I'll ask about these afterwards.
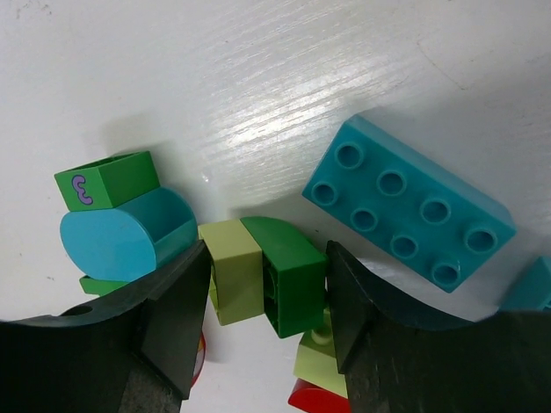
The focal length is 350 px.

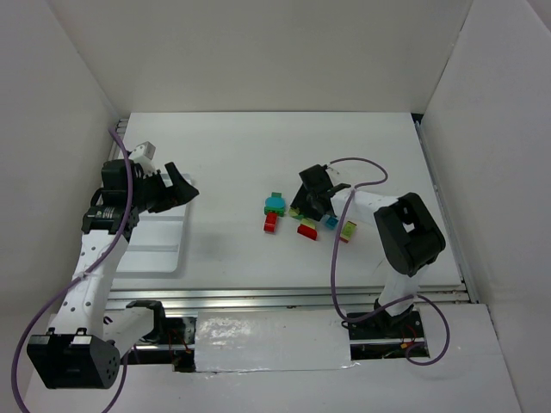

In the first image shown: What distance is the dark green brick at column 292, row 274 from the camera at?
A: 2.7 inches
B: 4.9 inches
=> B: 4.9 inches
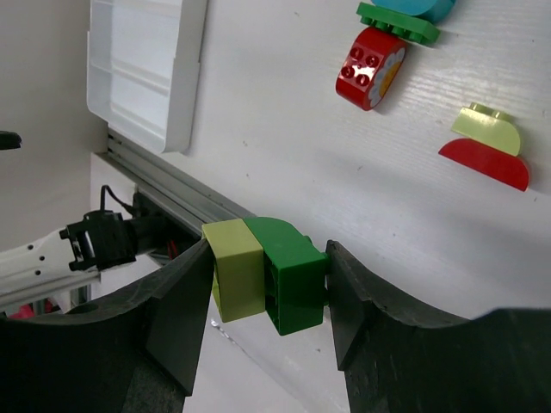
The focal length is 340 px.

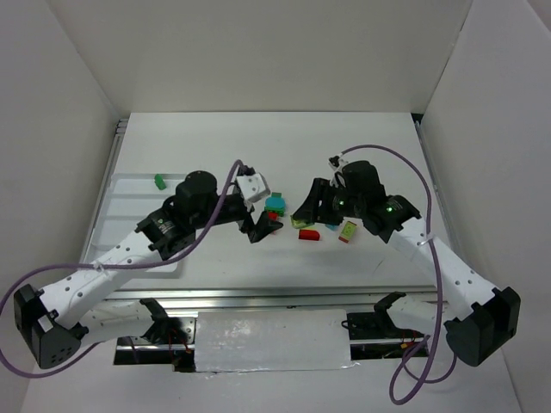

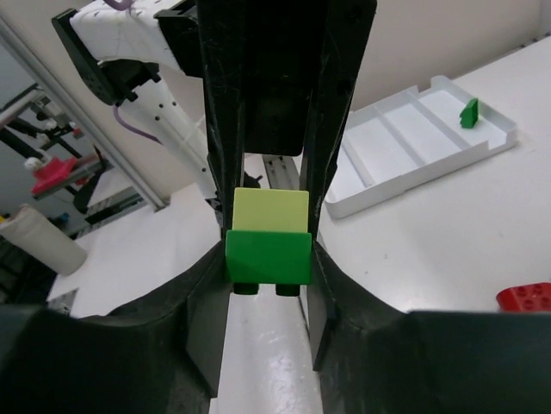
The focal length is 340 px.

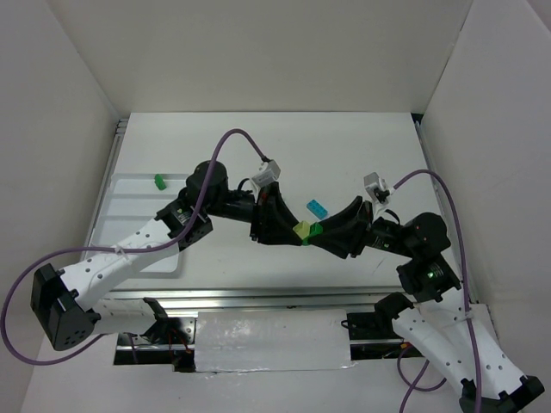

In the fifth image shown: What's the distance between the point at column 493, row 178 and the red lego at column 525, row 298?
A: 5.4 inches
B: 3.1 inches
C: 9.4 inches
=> C: 9.4 inches
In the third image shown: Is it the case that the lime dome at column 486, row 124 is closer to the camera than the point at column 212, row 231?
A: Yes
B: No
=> B: No
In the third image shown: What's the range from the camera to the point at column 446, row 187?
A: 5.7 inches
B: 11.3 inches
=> B: 11.3 inches
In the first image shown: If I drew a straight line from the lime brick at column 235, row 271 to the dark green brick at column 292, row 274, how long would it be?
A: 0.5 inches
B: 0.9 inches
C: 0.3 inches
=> B: 0.9 inches
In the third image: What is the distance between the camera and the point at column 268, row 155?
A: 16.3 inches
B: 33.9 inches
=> A: 16.3 inches
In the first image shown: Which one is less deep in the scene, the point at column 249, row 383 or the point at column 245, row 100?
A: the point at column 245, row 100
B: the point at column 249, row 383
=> A: the point at column 245, row 100
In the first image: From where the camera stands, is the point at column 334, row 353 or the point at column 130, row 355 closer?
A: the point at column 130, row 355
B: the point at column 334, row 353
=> A: the point at column 130, row 355
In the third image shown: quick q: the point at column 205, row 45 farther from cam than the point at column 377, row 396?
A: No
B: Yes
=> B: Yes
